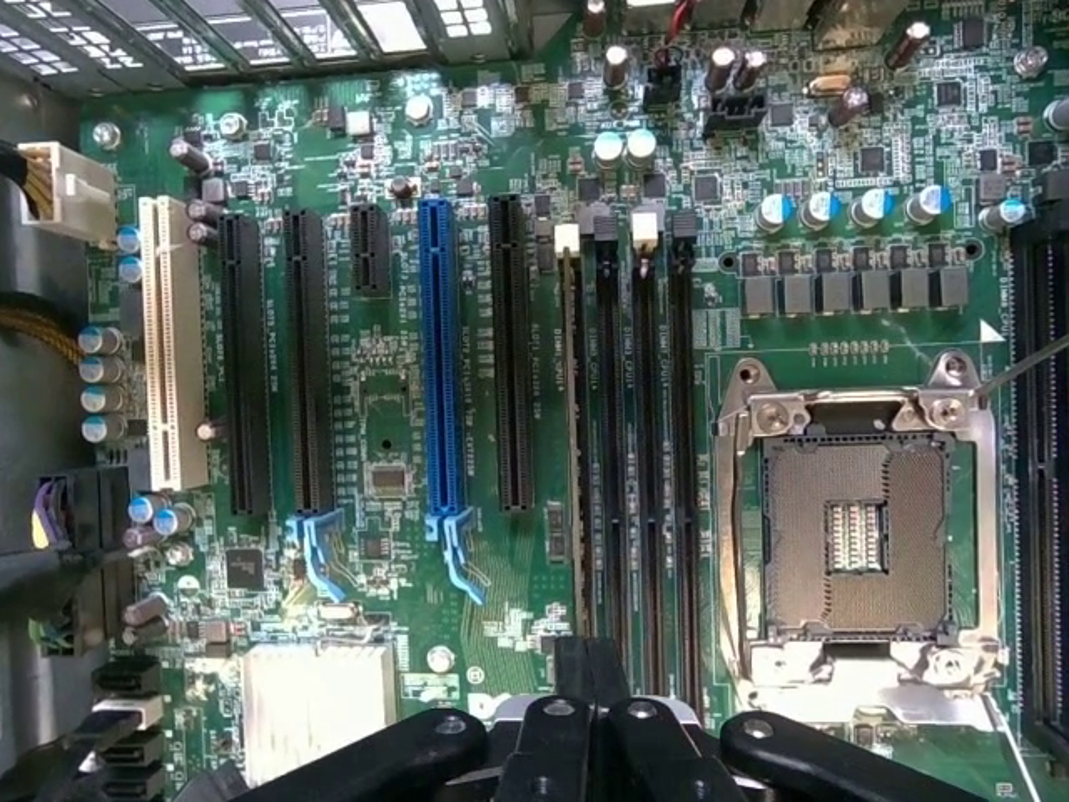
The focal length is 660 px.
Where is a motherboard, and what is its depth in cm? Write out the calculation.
Pixel: (607, 335)
Edge pixels: (82, 400), (1049, 400)
Span in pixels = 1049 - 82 = 967 px
Real span ≈ 27.9 cm
Distance from the camera = focal length × real span / span in pixels = 660 × 27.9 / 967 = 19.0 cm
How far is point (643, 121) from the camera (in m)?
0.190
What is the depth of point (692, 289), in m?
0.189
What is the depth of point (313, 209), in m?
0.200
